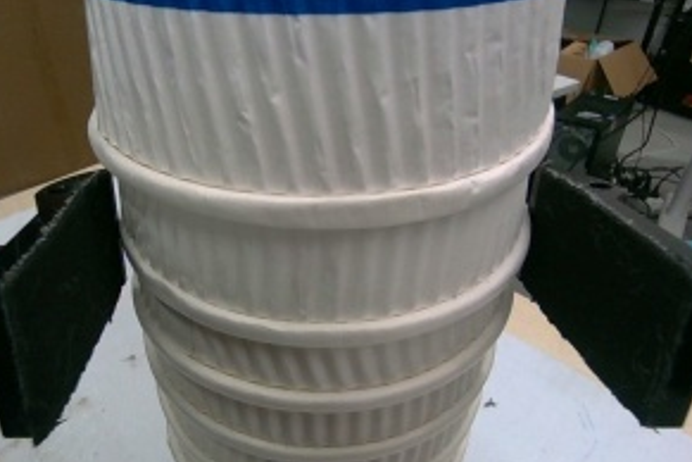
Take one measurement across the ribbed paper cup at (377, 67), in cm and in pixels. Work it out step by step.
Actual size ≈ 5.7 cm
Endpoints: (93, 67), (555, 67)
Size in pixels = 555 − 93 = 462 px
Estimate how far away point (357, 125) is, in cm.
5.5
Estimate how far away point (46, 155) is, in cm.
196.5
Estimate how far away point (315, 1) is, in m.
0.05
